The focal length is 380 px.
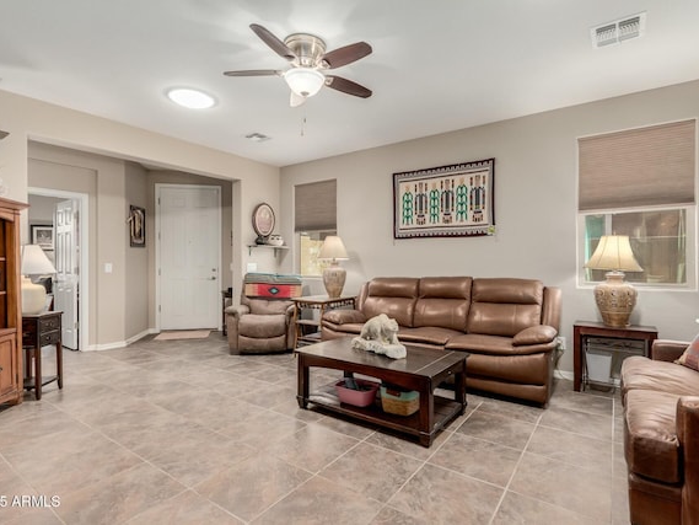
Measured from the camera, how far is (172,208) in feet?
20.9

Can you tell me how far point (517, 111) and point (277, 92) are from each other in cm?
237

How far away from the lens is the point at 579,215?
360 cm

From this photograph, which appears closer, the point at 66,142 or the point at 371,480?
the point at 371,480

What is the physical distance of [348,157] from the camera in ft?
17.3

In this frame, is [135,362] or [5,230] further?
[135,362]

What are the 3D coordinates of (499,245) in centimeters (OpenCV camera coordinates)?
(164, -19, 405)

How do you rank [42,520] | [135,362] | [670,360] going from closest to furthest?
[42,520] → [670,360] → [135,362]

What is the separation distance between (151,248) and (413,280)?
4.40 metres

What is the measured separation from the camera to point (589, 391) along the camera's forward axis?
3275mm

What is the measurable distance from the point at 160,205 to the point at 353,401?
16.6 feet

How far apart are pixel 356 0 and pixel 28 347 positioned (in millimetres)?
3743

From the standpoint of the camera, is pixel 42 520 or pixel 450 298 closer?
pixel 42 520

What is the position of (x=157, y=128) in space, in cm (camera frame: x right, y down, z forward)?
(-215, -151, 436)

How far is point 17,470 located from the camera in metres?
2.18

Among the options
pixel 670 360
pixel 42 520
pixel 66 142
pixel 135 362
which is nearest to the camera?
pixel 42 520

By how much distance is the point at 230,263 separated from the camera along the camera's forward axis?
21.0 feet

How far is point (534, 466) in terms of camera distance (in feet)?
6.88

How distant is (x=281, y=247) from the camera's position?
231 inches

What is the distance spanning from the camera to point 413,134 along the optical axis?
4.50 m

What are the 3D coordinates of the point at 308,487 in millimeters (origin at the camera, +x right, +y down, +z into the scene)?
(-205, 1154, 1948)

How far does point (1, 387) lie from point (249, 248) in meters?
3.11

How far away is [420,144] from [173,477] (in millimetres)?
4062
